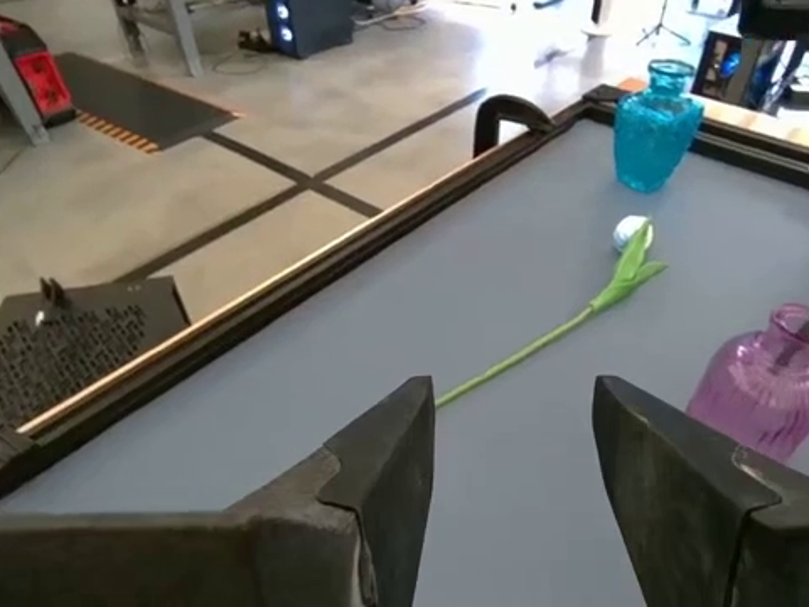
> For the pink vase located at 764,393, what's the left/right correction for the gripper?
142 mm to the right
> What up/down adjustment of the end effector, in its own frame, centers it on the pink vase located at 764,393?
80 mm down
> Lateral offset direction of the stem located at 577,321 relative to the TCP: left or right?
right
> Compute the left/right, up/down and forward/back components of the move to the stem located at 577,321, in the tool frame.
81 mm to the right, then 107 mm down, then 321 mm forward
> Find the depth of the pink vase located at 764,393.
277 mm
